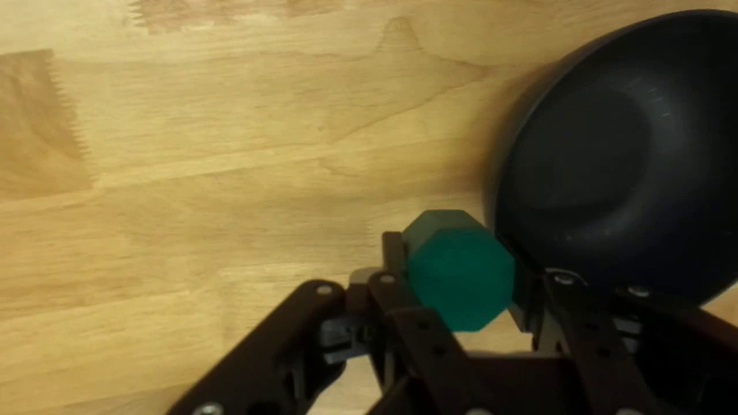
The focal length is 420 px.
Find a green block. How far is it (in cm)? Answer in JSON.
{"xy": [461, 279], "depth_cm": 14.9}
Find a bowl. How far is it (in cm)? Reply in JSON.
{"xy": [582, 150], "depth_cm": 27.0}
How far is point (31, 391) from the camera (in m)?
0.296
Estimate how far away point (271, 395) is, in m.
0.083
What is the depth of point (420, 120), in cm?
25.3
